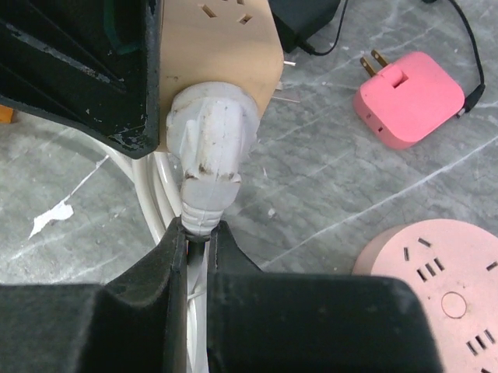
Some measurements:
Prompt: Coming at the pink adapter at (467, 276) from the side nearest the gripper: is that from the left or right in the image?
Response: Left

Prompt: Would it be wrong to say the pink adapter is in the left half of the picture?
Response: Yes

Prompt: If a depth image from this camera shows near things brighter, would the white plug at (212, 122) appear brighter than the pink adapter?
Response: Yes

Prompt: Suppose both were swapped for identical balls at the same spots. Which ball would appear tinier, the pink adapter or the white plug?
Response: The pink adapter

